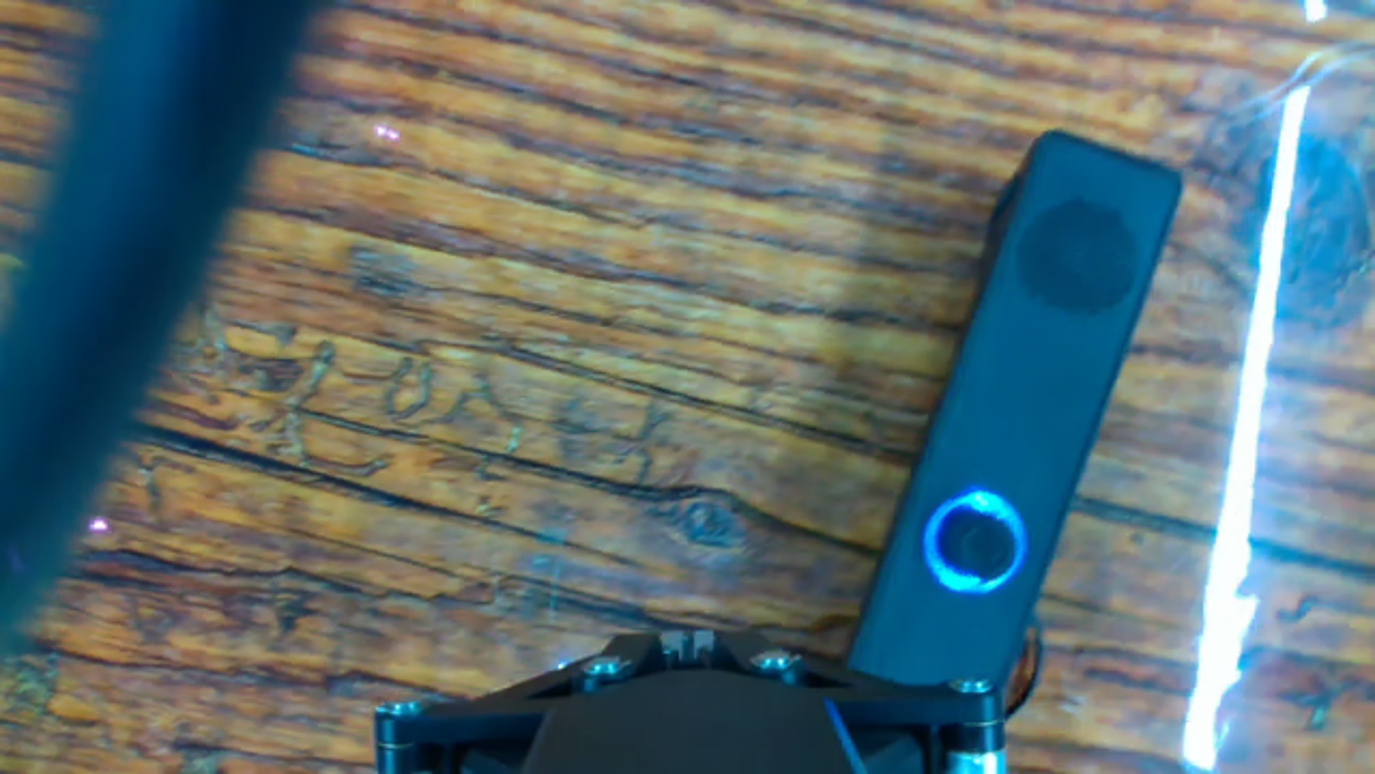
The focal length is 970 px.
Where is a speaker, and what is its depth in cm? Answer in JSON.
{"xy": [1090, 196], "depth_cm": 37.1}
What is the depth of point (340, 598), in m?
0.412
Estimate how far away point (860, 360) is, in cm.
42.6
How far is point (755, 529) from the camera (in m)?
0.424
